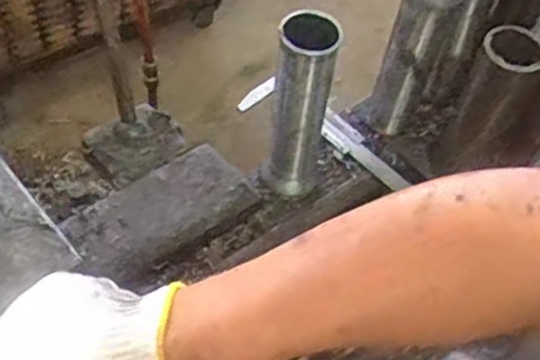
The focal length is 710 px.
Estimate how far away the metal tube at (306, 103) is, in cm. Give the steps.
Opposite edges: (314, 9), (280, 195)
Actual size ≈ 17.0 cm
Size in pixels = sqrt((314 - 280)^2 + (195 - 9)^2) = 189 px
Distance = focal length * actual size / size in pixels = 710 * 17.0 / 189 = 63.9 cm
